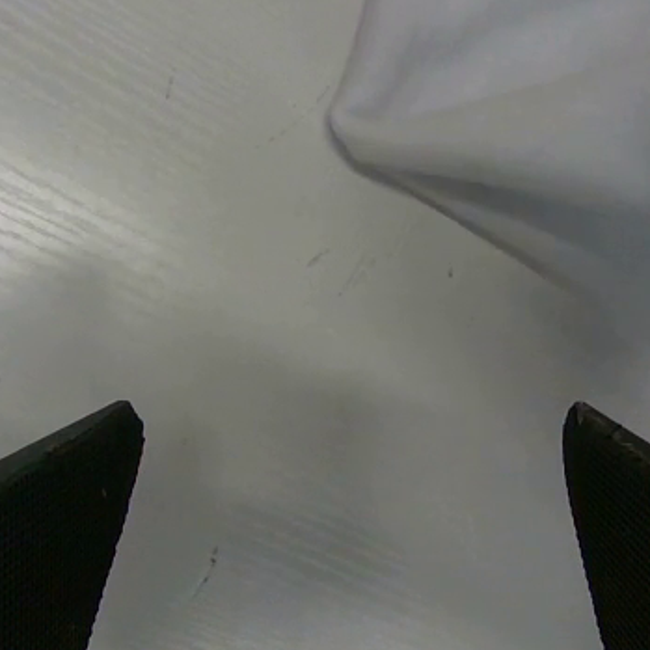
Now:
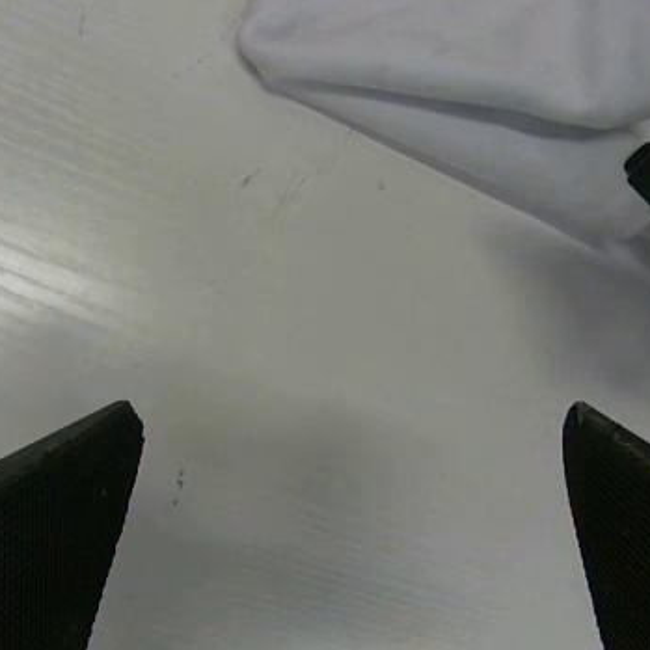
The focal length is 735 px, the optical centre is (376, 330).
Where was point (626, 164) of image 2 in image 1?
moved
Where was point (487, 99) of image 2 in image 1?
[569, 199]
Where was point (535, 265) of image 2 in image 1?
[593, 356]
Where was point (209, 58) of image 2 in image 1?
[293, 130]
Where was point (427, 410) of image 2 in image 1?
[469, 496]
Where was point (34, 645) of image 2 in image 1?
on the gripper
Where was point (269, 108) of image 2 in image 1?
[346, 184]
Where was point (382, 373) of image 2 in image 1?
[430, 456]
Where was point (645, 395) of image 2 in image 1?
out of view
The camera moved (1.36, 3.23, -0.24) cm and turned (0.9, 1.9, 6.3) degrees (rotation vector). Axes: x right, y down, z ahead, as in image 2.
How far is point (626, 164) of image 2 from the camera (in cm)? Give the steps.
Match in image 1: it moved, so can't triangulate
Estimated depth ~ 21.1 cm
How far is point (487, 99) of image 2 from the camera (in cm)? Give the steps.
Match in image 1: (569, 199)
Lens distortion: small
Without the rotation = (569, 199) rotated by (-0.9, -1.9, -6.3) degrees = (528, 193)
Disparity in y = 193 - 99 = 94 px
Pixels from centre = 193 - 330 = -137 px
Depth = (focal length * move down - pixels from centre * move ahead) / disparity = (735 * 3.23 - (-137) * (-0.24)) / 94 = (2374.05 - 32.88) / 94 = 2341.17 / 94 = 24.9 cm
